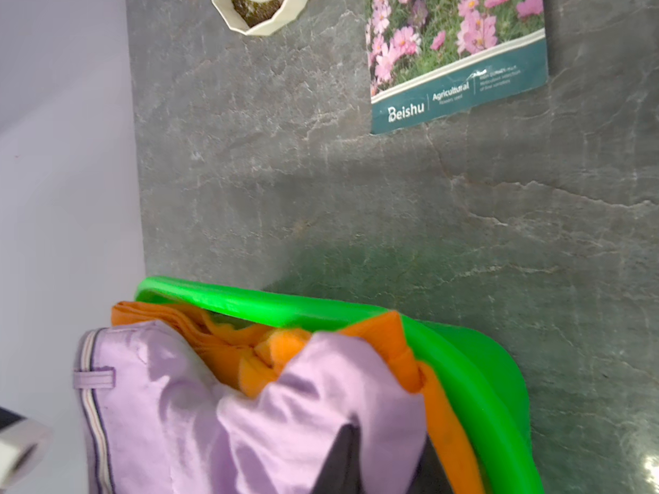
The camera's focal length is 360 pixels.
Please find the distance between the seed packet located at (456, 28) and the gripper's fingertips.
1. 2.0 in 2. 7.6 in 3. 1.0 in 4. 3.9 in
2. 7.6 in
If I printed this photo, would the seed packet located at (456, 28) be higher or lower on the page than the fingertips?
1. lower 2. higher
2. higher
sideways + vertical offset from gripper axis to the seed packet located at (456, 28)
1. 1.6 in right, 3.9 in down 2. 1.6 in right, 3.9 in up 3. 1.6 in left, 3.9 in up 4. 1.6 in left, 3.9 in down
2. 1.6 in right, 3.9 in up
